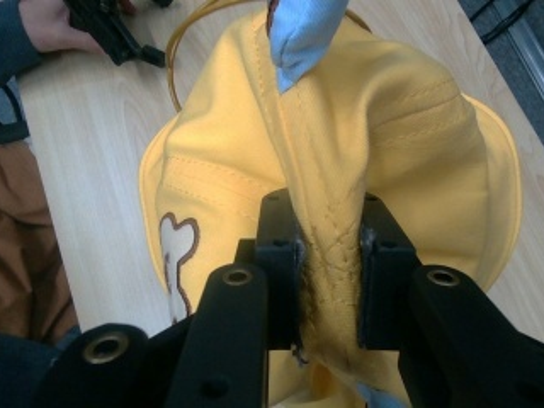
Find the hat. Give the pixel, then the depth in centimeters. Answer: (381, 128), 10.9 cm
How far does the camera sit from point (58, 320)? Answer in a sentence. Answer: The depth of point (58, 320) is 47.1 cm.
